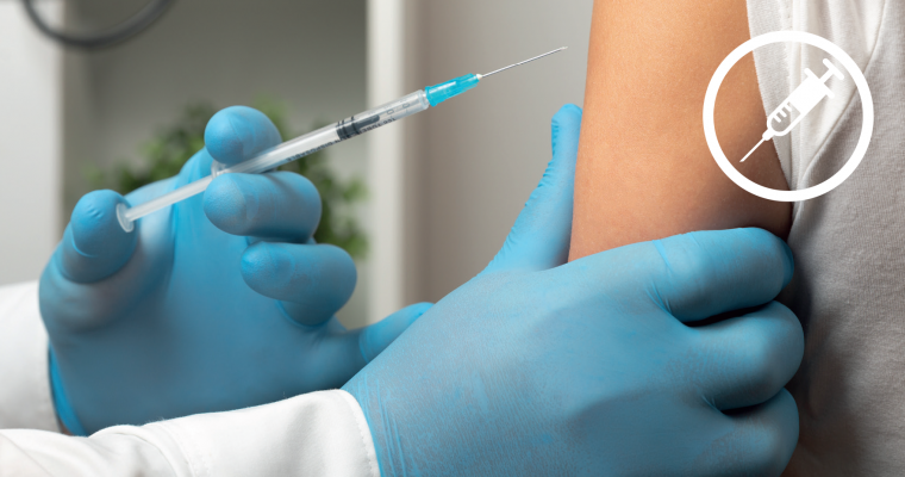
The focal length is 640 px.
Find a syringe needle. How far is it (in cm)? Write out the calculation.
Position in the image: (522, 62)
Edge pixels: (478, 76), (568, 47)
Span in pixels = √((568 - 478)² + (76 - 47)²) = 95 px
True span ≈ 2.4 cm
Distance from the camera = focal length × true span / span in pixels = 640 × 2.4 / 95 = 16.2 cm
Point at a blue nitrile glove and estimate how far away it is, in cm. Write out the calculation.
Position in the image: (204, 297)
Edge pixels: (54, 347), (343, 251)
Span in pixels = √((343 - 54)² + (347 - 251)²) = 305 px
True span ≈ 10.2 cm
Distance from the camera = focal length × true span / span in pixels = 640 × 10.2 / 305 = 21.4 cm
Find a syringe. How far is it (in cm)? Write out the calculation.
Position in the image: (317, 140)
Edge pixels: (117, 215), (563, 47)
Span in pixels = √((563 - 117)² + (215 - 47)²) = 477 px
True span ≈ 14.0 cm
Distance from the camera = focal length × true span / span in pixels = 640 × 14.0 / 477 = 18.8 cm
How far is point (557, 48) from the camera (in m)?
0.277
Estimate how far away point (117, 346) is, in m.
0.213
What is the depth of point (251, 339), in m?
0.212
